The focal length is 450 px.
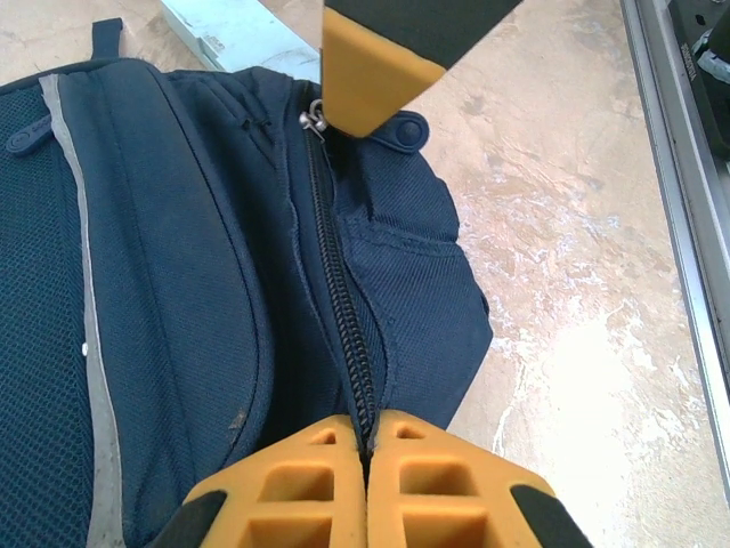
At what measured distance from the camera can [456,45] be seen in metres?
0.094

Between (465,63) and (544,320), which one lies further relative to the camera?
(465,63)

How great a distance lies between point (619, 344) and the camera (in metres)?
0.228

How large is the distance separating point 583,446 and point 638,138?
22.2cm

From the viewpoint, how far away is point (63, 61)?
0.361 m

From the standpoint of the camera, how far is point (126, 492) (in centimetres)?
11.3

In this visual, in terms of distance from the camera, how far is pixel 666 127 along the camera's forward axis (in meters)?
0.314

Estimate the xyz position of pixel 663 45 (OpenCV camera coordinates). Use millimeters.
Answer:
(240, -181, 351)

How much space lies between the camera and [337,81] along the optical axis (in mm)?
110

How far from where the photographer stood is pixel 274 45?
1.053 ft

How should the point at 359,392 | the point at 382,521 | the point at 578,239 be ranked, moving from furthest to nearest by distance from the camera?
the point at 578,239 > the point at 359,392 > the point at 382,521

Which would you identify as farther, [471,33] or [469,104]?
[469,104]

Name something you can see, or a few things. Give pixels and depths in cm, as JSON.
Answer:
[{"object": "rail", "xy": [684, 228], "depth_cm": 26.8}]

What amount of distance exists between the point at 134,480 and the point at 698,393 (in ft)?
0.802

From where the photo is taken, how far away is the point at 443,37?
0.309 ft

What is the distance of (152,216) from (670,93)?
367mm

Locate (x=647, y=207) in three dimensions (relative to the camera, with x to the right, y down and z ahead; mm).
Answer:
(178, -42, 276)

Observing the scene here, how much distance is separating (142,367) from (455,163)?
0.231m
